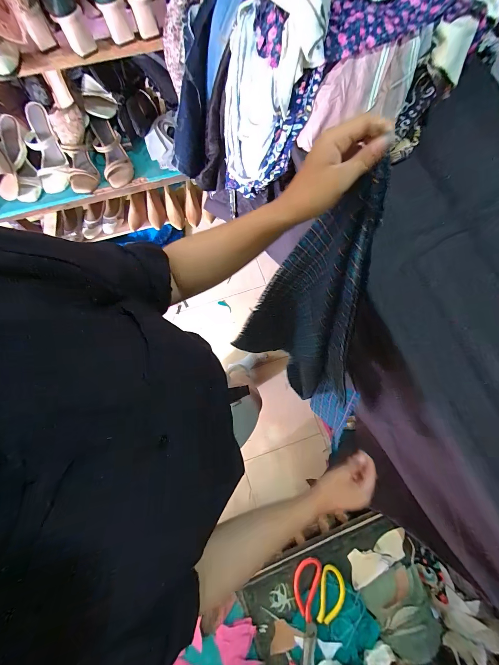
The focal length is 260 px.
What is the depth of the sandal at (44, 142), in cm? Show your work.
Edge pixels: (29, 102), (62, 192)
Actual size: about 28.4 cm
Size in the image = sqrt((62 - 29)^2 + (192 - 102)^2) = 96 px
Depth = focal length * actual size / size in the image = 260 * 28.4 / 96 = 76.9 cm
